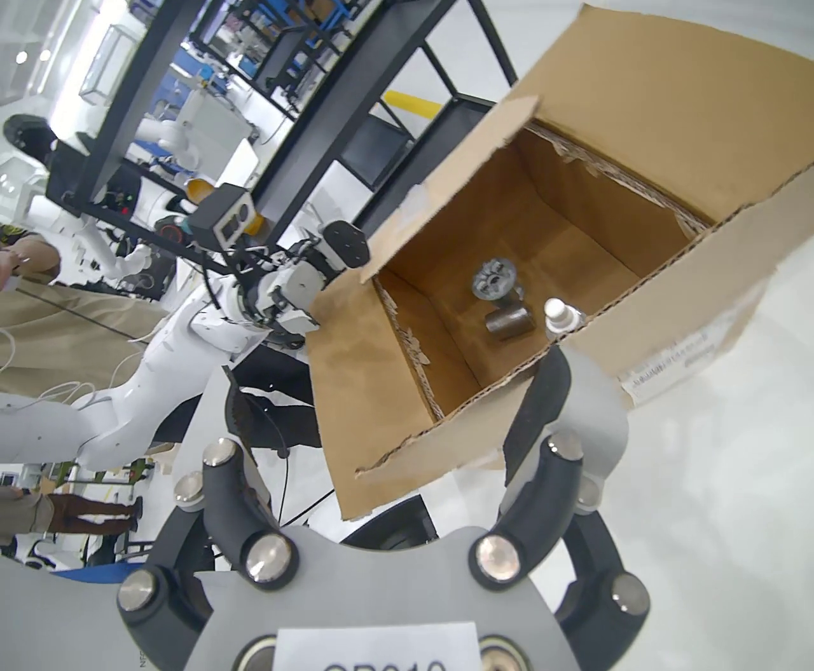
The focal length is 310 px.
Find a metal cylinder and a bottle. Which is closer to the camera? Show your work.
Metal cylinder: at (516, 320), depth ≈ 37.4 cm
Bottle: at (563, 318), depth ≈ 25.4 cm
Depths: 25.4 < 37.4
Answer: bottle
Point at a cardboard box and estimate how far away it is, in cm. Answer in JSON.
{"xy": [620, 173], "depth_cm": 21.9}
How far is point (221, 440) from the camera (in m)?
0.084
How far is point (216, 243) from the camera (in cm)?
28.8
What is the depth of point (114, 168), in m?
0.637
